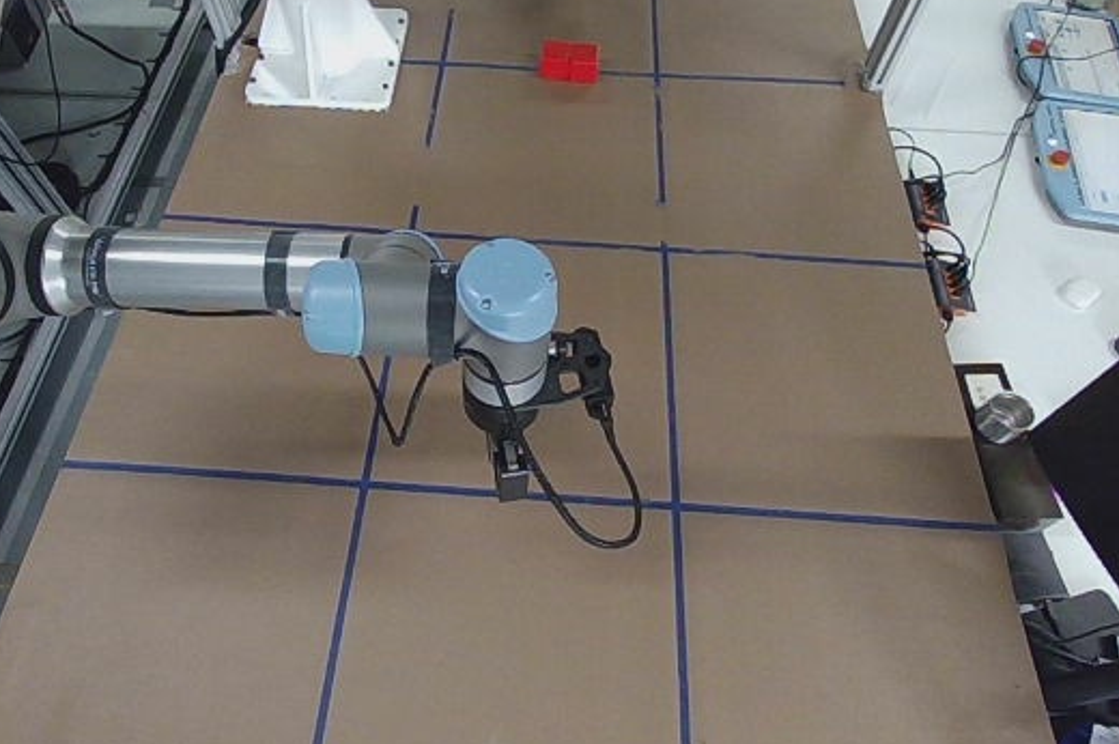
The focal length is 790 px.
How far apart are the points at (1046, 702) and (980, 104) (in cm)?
111.3
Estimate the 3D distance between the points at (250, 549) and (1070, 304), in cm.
130.6
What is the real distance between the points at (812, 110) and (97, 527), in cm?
128.8
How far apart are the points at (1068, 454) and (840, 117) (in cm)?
67.4
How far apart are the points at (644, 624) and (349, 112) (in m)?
0.949
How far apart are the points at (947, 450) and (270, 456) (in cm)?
89.8
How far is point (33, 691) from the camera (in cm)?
89.1
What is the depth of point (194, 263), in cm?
71.9
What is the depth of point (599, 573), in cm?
96.4
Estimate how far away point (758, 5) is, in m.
1.590
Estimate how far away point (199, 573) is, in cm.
96.3
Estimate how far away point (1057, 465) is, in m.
0.977
